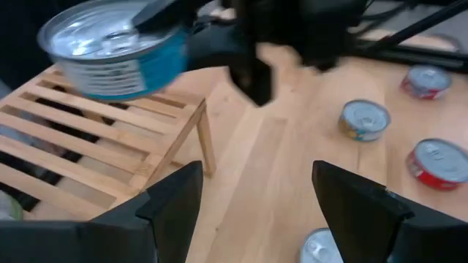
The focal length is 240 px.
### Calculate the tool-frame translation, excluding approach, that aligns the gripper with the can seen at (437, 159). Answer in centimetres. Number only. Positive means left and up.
-32.0, -11.5

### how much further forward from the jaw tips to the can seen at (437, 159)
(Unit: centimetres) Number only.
25.1

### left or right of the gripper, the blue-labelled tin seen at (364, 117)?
right

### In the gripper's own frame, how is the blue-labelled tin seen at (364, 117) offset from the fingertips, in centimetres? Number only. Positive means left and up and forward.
-23.4, -6.9, 33.8

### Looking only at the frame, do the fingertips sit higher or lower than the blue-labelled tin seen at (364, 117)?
lower

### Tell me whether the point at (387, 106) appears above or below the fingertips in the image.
above

